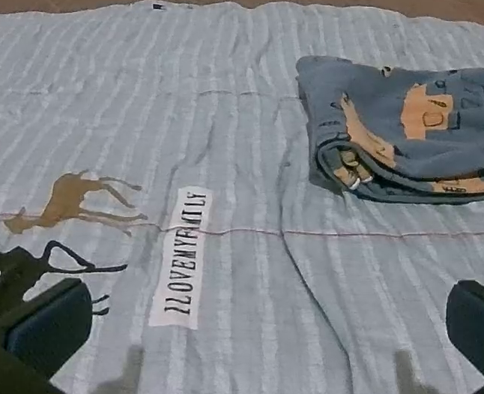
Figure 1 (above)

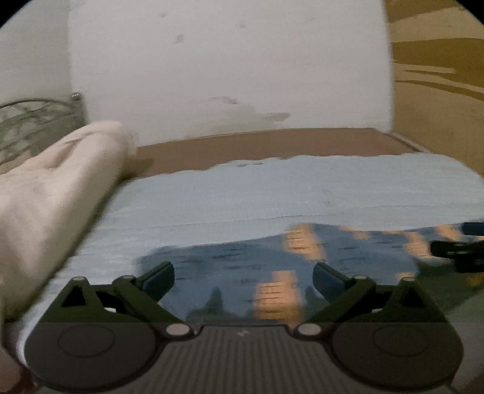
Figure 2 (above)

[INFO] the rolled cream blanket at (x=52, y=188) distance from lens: 384 millimeters
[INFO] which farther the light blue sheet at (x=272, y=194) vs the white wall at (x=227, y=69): the white wall
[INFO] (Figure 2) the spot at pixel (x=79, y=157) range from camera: 526 millimeters
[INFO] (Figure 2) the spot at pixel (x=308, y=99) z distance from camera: 1257 millimeters
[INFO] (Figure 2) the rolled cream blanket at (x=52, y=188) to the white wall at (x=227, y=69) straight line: 1203 millimeters
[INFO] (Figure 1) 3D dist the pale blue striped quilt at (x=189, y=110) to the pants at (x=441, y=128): 211 millimeters
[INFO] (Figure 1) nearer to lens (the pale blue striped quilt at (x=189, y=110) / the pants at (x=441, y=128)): the pants
